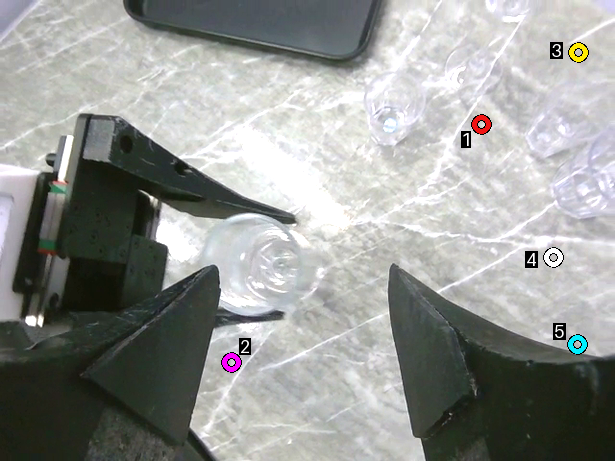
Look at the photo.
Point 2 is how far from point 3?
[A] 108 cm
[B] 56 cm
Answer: B
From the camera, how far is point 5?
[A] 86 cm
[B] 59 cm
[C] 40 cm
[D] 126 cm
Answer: C
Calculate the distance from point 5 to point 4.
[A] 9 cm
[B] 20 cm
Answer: A
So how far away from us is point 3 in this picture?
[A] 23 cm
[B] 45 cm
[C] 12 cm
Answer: B
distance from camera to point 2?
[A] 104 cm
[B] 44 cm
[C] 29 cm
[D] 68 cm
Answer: B
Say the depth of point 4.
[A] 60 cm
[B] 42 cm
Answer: B
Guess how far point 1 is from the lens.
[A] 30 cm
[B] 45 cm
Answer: B
